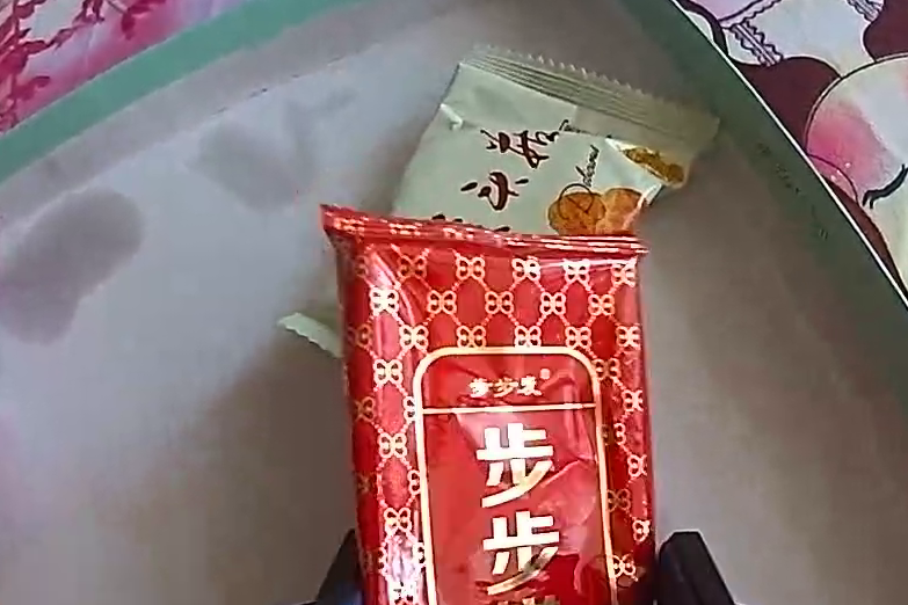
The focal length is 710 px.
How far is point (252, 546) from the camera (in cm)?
14.2
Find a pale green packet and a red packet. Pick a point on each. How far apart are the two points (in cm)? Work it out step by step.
Pale green packet: pixel (532, 147), depth ≈ 15.2 cm
Red packet: pixel (493, 356), depth ≈ 11.3 cm
Gap across the image ≈ 4.7 cm
Depth gap = 15.2 − 11.3 = 3.9 cm
Straight-line distance = √(gap across the image² + depth gap²) = √(4.7² + 3.9²) = 6.1 cm
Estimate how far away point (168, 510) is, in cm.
14.6
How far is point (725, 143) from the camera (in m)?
0.15
